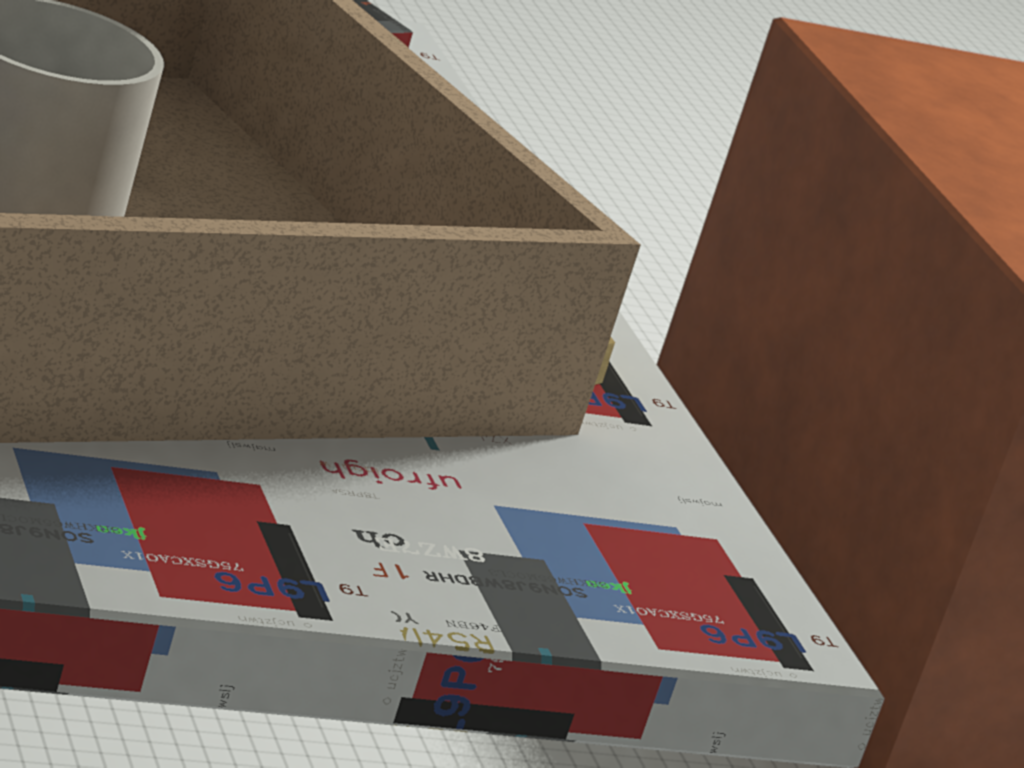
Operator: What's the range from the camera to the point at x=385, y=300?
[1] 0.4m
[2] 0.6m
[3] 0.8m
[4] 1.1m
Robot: 4
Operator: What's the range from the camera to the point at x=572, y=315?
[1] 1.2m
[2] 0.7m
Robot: 1
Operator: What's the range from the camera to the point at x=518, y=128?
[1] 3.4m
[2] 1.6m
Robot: 1
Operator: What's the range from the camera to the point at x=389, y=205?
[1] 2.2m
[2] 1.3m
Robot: 2
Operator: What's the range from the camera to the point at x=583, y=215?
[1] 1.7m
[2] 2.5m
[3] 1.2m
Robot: 3
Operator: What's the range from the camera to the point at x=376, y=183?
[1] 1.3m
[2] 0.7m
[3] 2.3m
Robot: 1
